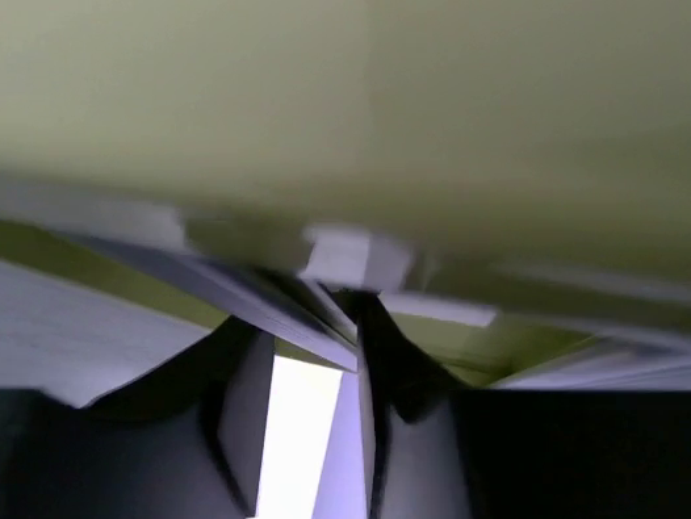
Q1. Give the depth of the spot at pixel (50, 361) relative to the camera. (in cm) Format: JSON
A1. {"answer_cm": 14.6}

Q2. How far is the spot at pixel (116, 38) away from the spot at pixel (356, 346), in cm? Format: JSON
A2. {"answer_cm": 10.2}

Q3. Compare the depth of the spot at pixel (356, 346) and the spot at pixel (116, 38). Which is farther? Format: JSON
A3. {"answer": "spot at pixel (356, 346)"}

